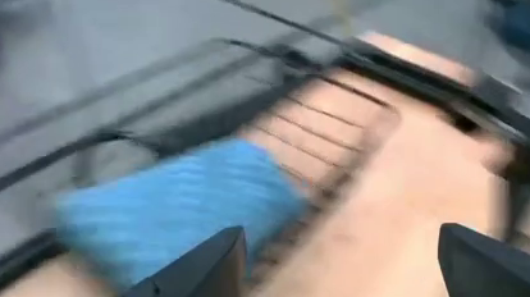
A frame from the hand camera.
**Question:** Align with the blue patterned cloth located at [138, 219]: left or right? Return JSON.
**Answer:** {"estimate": "left"}

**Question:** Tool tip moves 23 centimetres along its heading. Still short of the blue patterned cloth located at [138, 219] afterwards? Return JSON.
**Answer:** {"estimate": false}

